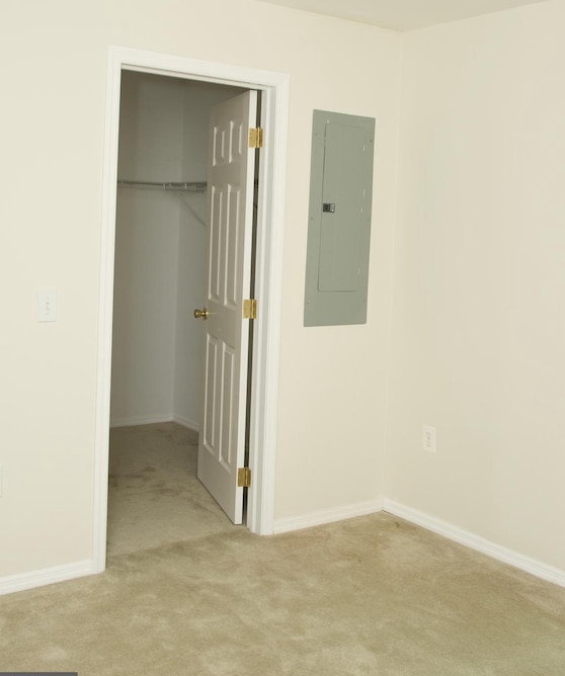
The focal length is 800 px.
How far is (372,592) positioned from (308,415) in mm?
942

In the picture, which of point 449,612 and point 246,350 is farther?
point 246,350

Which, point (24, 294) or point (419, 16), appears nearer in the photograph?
point (24, 294)

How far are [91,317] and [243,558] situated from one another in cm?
124

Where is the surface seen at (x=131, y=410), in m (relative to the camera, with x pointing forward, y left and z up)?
(5.67, 1.07, -0.51)

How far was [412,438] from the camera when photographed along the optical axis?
4.01 m

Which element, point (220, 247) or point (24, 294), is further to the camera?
point (220, 247)

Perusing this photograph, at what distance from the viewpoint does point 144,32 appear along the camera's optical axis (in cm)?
316

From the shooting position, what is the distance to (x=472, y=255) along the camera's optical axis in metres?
3.65

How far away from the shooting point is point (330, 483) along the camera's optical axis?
13.0ft

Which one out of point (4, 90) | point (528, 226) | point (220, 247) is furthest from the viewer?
point (220, 247)

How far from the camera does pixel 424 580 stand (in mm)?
3343

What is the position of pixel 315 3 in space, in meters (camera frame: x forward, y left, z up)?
(3.44, -0.14, 1.44)

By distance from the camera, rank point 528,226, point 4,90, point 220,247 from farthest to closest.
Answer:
point 220,247, point 528,226, point 4,90

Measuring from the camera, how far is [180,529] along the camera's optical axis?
3.78 metres

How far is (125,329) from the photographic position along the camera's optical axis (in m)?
5.56

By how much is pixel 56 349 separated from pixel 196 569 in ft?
3.58

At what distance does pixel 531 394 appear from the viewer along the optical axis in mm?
3437

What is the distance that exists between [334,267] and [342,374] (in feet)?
1.75

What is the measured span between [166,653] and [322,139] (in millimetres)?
2299

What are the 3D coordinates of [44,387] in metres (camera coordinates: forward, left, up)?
(3.11, 0.93, -0.19)

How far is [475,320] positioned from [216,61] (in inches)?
63.6

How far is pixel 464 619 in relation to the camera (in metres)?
3.01
